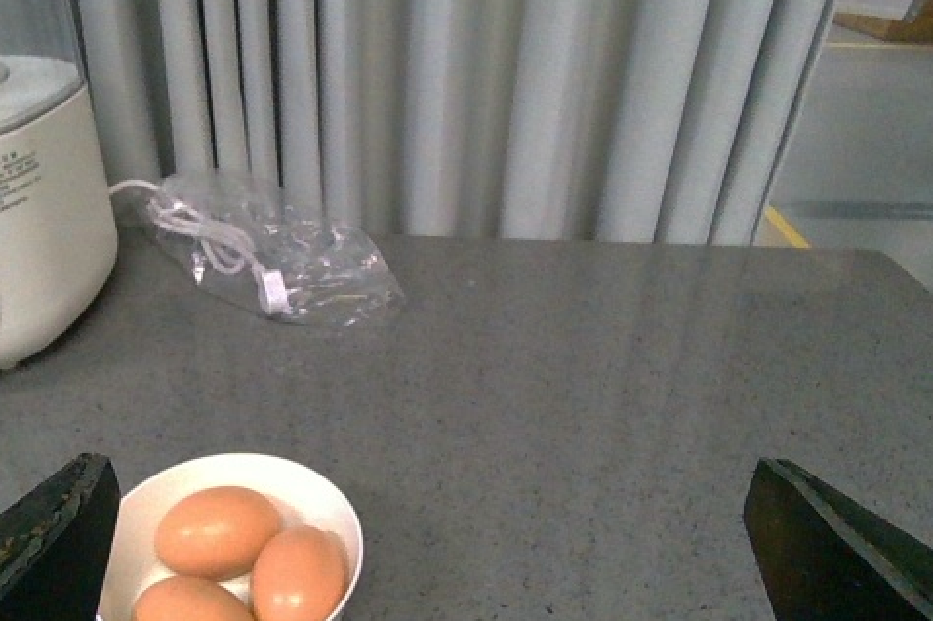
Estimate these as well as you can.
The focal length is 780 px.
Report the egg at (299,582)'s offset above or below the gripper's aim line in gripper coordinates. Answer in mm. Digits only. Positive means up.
-197
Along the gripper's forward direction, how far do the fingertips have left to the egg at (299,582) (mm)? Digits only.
150
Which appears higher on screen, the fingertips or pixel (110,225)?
pixel (110,225)
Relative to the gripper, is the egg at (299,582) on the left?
yes
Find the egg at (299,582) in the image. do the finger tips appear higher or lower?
higher
